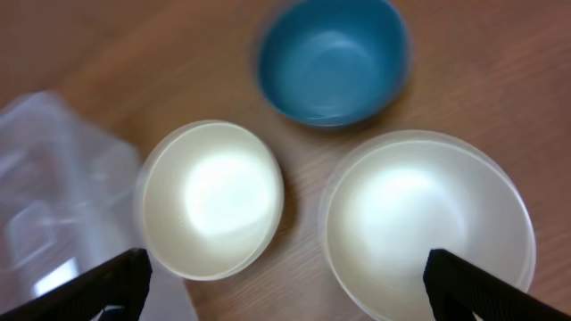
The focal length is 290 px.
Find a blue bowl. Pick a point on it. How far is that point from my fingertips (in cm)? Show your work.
Where the fingertips would meet: pixel (282, 265), depth ≈ 9.5 cm
Blue bowl: pixel (334, 63), depth ≈ 37.1 cm
Ahead = object depth - fingertip depth = 37.1 - 9.5 = 27.6 cm
Right of the fingertips ≈ 6.6 cm
Down from the fingertips ≈ -15.8 cm
Straight-line distance = √(ahead² + right² + down²) = √(27.6² + 6.6² + (-15.8)²) = 32.5 cm
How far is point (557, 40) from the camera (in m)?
0.31
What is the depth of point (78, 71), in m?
0.50
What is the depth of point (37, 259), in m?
0.43
